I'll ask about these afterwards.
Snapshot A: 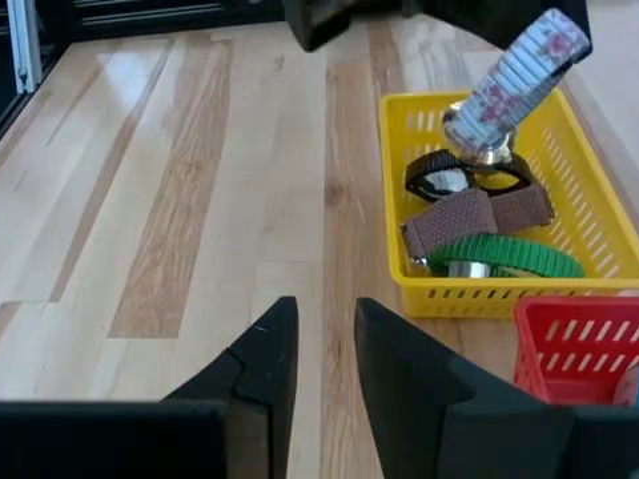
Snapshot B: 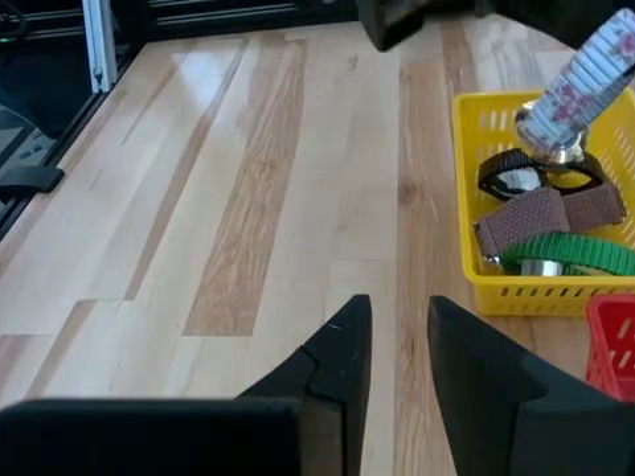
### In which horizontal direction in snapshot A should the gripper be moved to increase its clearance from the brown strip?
Left.

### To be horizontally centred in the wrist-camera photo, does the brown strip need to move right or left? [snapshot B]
Left.

